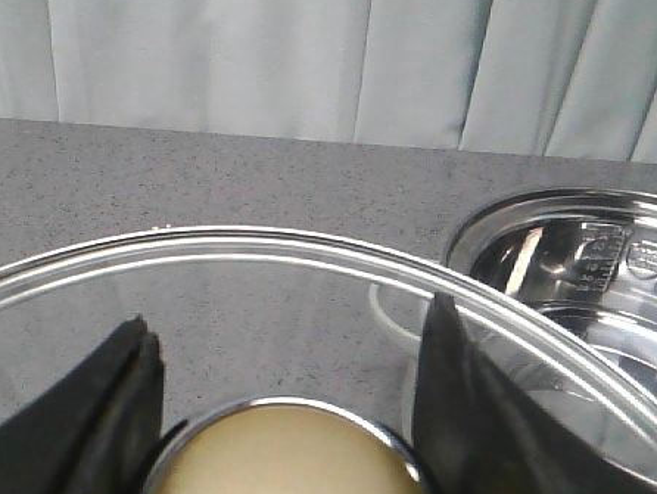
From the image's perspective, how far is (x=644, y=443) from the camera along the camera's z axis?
0.591 feet

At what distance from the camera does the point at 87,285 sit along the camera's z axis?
0.205 metres

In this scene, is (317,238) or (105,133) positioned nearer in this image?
(317,238)

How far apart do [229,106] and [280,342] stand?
0.338m

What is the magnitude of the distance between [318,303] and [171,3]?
345mm

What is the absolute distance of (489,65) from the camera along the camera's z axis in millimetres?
726

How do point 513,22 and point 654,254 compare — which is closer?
point 654,254

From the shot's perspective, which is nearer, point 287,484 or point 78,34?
point 287,484

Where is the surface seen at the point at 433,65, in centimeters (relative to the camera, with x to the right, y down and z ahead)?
(10.7, -18.4, 73.2)

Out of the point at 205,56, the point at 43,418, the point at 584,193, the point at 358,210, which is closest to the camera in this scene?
the point at 43,418

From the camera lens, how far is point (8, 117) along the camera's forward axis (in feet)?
2.514

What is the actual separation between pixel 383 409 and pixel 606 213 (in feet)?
0.628

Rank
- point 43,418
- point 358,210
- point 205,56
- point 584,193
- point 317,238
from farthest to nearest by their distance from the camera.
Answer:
point 205,56
point 358,210
point 584,193
point 317,238
point 43,418

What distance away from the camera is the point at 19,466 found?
0.247 ft

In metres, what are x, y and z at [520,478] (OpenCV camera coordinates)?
(0.022, 0.027, 0.086)

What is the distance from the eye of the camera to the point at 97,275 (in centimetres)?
20.5

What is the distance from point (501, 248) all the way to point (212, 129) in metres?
0.427

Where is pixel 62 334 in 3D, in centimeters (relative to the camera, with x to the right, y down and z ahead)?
(-17.8, 5.8, 48.3)

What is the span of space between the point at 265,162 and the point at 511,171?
25.9 centimetres

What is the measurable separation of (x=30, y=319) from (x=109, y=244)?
12.55 inches

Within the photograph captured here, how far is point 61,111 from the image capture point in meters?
0.760

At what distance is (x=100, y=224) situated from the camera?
0.627 meters

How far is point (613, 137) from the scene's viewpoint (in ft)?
2.614
